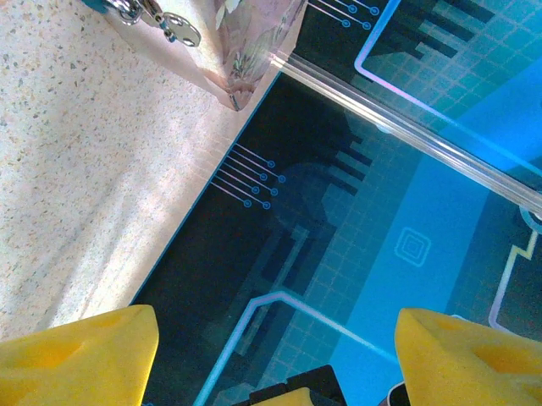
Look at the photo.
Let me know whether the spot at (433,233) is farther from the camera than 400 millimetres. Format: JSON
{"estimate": true}
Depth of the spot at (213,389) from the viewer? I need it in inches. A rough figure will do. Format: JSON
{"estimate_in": 25}
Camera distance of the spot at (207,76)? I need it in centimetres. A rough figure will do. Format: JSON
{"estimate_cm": 17}
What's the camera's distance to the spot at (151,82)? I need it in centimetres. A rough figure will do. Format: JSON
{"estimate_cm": 27}
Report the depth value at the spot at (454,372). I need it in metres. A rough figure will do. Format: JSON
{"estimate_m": 0.06}
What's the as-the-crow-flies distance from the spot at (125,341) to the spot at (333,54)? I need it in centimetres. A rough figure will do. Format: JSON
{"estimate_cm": 79}
